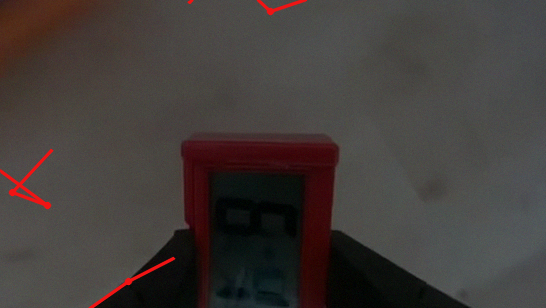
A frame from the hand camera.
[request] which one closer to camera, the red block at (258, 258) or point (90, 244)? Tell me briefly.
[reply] The red block at (258, 258) is closest.
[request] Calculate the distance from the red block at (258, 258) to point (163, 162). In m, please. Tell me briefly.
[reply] That's roughly 0.086 m.
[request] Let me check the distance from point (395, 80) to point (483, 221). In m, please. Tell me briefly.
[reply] It comes to 0.073 m.
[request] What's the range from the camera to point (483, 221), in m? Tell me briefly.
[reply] Maybe 0.196 m.
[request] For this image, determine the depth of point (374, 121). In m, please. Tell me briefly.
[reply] Close to 0.185 m.
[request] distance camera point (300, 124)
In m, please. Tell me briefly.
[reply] About 0.182 m.
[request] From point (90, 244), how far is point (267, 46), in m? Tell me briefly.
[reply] I'd say 0.112 m.
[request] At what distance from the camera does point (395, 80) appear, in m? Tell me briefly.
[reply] 0.185 m from the camera.
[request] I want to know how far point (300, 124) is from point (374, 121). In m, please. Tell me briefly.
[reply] Close to 0.031 m.
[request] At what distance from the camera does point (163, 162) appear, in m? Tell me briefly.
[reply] It's about 0.176 m away.
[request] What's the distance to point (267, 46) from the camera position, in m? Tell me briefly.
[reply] About 0.176 m from the camera.
